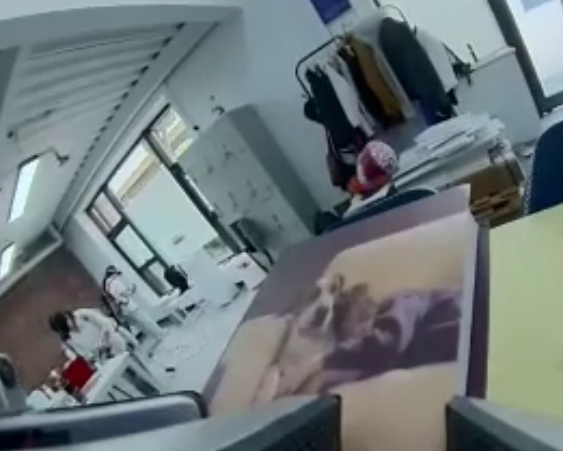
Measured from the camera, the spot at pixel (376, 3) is 8.4 ft away.
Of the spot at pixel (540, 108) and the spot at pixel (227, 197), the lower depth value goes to the spot at pixel (540, 108).
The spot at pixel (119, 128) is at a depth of 14.0 ft.
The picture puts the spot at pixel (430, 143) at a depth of 6.1 ft.
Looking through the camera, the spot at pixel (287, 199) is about 10.8 ft away.
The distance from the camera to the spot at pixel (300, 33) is 9.2 ft.
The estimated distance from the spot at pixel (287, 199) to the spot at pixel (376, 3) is 6.7 ft.
